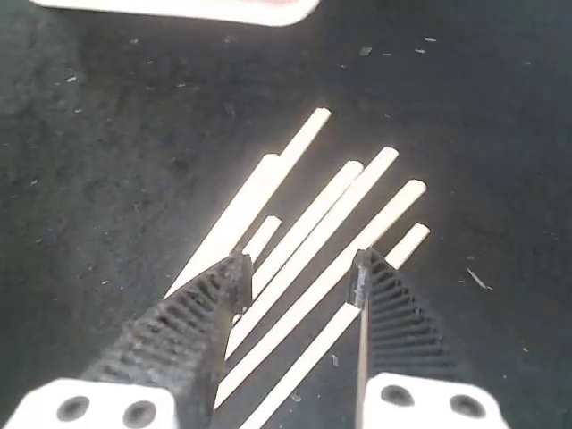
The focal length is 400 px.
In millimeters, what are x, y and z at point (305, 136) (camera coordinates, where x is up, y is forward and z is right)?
(31, 172, 10)

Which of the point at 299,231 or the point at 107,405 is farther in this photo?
the point at 299,231

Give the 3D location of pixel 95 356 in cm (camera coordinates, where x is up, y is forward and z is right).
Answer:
(-6.5, 17.8, -8.1)

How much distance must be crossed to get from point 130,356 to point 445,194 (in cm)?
13.2

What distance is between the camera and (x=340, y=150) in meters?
0.171

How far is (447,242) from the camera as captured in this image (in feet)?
0.541

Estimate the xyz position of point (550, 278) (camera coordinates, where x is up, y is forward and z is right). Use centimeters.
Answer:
(-2.8, 16.0, 10.6)

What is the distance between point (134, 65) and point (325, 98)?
0.086m

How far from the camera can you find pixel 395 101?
169mm

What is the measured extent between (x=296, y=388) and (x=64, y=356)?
10.2cm

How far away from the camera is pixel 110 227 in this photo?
179 millimetres

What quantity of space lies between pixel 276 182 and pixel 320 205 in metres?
0.021

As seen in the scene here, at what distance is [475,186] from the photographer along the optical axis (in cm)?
16.5

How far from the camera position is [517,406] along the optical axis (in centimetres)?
16.0

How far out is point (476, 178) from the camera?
0.165 m

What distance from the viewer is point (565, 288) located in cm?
16.0

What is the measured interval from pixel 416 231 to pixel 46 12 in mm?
191

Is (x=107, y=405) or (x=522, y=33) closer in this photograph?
(x=107, y=405)

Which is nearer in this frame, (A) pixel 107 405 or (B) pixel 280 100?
(A) pixel 107 405

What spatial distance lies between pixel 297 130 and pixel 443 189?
0.065m

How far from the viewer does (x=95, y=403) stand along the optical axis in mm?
72
